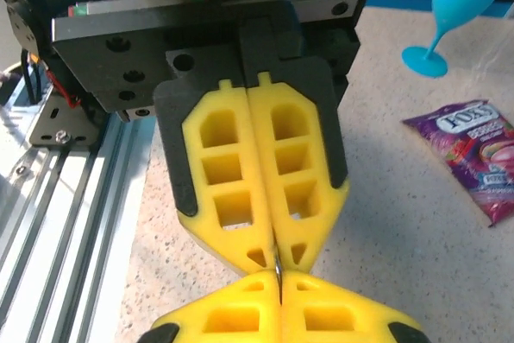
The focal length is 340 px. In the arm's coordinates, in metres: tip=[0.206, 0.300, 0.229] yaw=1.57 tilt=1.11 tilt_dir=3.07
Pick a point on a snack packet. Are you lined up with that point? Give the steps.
Snack packet: pixel (504, 174)
Spot straight below the gripper: below the image
Offset right in the image ≈ 0.281 m
Offset up in the image ≈ 0.185 m
Image right, in the arm's axes = (cos(yaw), sin(yaw)) = (cos(1.57), sin(1.57)) = (0.001, 1.000)
Image up, in the arm's axes = (-sin(yaw), cos(yaw)) = (-1.000, 0.001)
Move = offset right × image right + offset up × image up = 0.281 × (0.001, 1.000) + 0.185 × (-1.000, 0.001) = (-0.185, 0.281) m
Goal = tip + move = (0.206, 0.300) + (-0.185, 0.281) = (0.021, 0.581) m
Length of the move = √((-0.185)² + 0.281²) = 0.336 m
Lined up (within 0.02 m)? 0.336 ≥ 0.02, so no
